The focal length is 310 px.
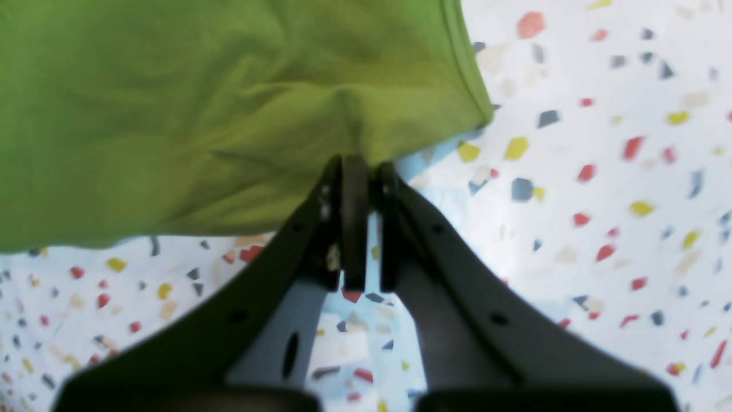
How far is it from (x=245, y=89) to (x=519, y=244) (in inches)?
6.41

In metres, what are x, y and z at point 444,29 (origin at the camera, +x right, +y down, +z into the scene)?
(0.035, -0.080, 0.142)

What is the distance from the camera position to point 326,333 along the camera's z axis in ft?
0.640

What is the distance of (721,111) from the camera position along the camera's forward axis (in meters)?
0.153

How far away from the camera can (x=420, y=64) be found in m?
0.143

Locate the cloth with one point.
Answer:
[199, 115]

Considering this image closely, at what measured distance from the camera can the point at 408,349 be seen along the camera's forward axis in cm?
19.2

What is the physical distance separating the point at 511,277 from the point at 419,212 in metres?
0.117

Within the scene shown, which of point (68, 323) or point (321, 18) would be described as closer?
point (321, 18)

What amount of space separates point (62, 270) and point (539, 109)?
0.305 metres

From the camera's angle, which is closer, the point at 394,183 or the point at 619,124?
the point at 394,183

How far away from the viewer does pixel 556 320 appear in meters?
0.180

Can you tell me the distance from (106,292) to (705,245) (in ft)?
1.167

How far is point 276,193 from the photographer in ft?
0.513

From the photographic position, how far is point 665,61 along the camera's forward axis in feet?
0.494

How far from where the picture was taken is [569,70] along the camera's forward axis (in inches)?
6.09

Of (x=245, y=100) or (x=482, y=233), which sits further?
(x=482, y=233)

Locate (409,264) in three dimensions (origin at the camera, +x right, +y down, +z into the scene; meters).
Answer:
(0.012, 0.016, 0.086)
